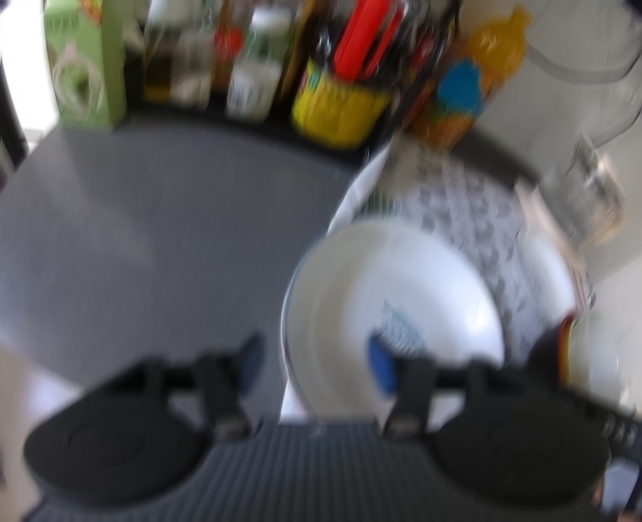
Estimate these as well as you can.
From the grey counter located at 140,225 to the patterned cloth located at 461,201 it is 40.4 cm.
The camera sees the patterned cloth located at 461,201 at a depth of 39.0 cm.
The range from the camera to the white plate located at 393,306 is 25.9 cm.
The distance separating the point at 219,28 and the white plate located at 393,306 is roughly 35.1 cm.
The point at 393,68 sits 24.5 cm from the camera.
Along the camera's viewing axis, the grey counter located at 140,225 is 22.8 cm out.
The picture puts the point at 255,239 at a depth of 25.9 cm.
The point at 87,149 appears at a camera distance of 23.9 cm.
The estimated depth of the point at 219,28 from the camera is 24.1 cm.
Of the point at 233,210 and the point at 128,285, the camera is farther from the point at 233,210.
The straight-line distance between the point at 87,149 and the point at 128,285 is 18.3 cm.
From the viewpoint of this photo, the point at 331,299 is 23.9 cm away.
